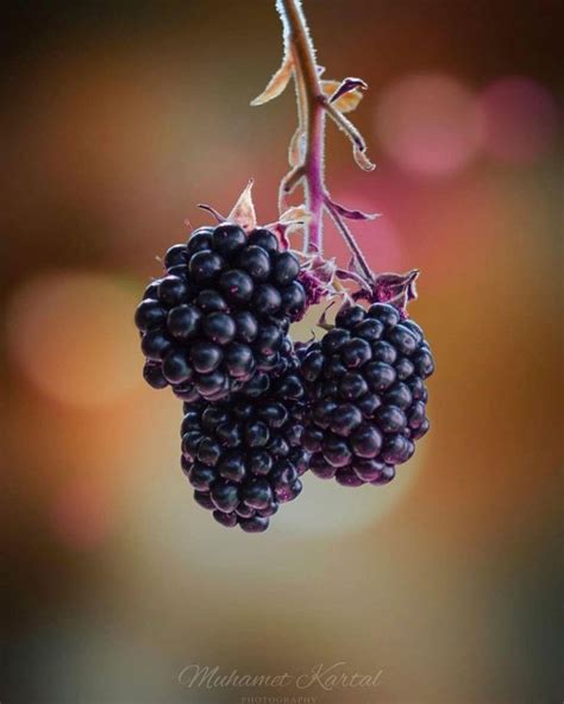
<question>How wide does the ripe blackberry at <364, 394> measure? Use inches. Just the number.</question>
<answer>0.6</answer>
<question>Estimate how far the ripe blackberry at <364, 394> lies from the dried leaf at <244, 211> in the physical scene. Use inches. Just the number.</question>
<answer>1.0</answer>
<question>What is the length of the hairy stem at <349, 240> at its widest or tallest, whichever is longer? Use inches. Just the number.</question>
<answer>0.4</answer>
